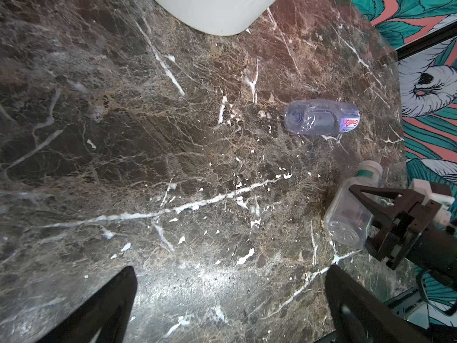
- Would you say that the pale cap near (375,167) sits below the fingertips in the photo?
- No.
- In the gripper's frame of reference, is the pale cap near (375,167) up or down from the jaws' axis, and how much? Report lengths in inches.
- In the tool frame, the vertical correction needed to align with the pale cap near (375,167) is 3.2 in down.
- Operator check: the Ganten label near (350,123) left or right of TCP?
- Compared with the jaws, the Ganten label near (350,123) is off to the right.
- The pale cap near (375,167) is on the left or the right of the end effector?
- Measured against the claw, the pale cap near (375,167) lies right.
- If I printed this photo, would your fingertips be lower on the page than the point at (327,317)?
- No.
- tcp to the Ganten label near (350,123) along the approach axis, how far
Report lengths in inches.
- Only counting the approach direction, the Ganten label near (350,123) is forward of the fingertip plane by 10.7 in.
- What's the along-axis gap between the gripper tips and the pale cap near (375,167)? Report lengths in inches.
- Only counting the approach direction, the pale cap near (375,167) is forward of the fingertip plane by 10.3 in.
